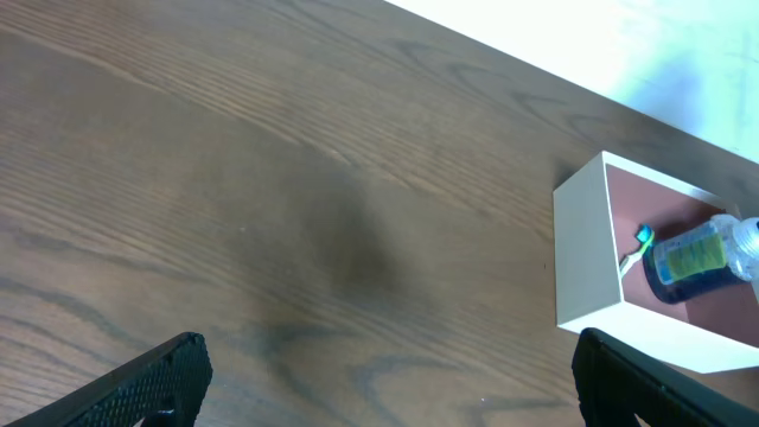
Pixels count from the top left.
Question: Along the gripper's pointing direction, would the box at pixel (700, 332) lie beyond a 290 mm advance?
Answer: no

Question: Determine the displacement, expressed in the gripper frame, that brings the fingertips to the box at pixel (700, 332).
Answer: 302 mm right; 189 mm down; 206 mm forward

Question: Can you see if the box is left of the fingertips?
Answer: no

